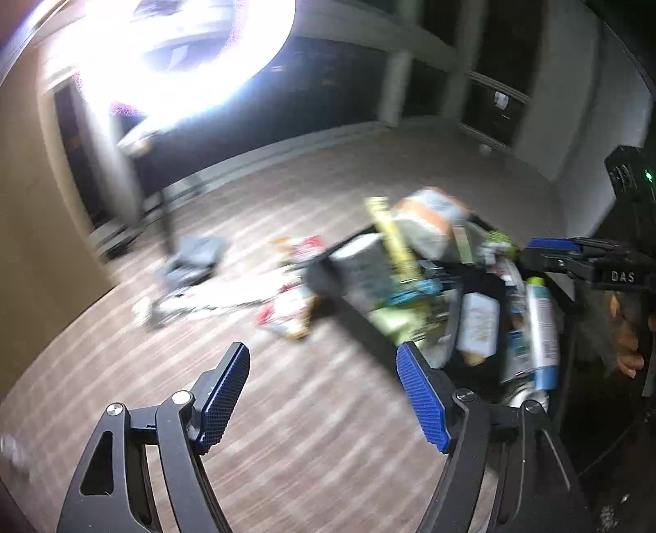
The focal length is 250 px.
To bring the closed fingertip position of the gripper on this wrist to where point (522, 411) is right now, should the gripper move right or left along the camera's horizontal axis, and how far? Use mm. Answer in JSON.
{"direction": "right", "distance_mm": 68}

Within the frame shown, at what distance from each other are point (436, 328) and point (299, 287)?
6.71 inches

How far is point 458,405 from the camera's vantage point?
2.63 inches

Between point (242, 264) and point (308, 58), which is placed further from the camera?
point (308, 58)

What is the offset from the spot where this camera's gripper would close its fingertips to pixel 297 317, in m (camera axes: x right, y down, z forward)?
(-0.032, 0.012, 0.155)

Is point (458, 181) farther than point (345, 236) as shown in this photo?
Yes

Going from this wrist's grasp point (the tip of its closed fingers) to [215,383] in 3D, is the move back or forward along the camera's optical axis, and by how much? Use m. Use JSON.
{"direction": "back", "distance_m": 0.050}

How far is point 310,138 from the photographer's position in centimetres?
61.8

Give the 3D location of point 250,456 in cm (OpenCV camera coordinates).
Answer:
(-7.0, 16.8, 18.5)

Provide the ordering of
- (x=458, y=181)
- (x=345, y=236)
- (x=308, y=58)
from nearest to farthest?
1. (x=345, y=236)
2. (x=308, y=58)
3. (x=458, y=181)

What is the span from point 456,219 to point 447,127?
1.153 meters

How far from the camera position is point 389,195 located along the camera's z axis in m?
0.481

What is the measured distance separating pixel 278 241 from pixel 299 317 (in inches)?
5.22

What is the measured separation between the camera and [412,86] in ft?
2.665

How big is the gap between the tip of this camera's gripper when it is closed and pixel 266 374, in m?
0.143

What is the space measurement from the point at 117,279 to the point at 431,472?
0.483 meters

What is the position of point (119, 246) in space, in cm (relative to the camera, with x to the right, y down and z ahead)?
(-34.4, -5.0, 31.8)

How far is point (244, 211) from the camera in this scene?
16.07 inches

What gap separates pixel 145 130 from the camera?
0.235 m

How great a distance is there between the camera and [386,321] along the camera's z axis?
0.270 meters

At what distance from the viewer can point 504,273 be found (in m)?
0.286

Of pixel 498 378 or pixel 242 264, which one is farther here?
pixel 242 264

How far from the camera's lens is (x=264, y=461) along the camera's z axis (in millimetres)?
184

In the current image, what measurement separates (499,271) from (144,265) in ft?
1.682

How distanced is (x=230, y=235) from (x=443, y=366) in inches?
13.20

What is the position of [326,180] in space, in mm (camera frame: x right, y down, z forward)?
(1, -198, 496)

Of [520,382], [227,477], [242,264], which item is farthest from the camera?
[242,264]
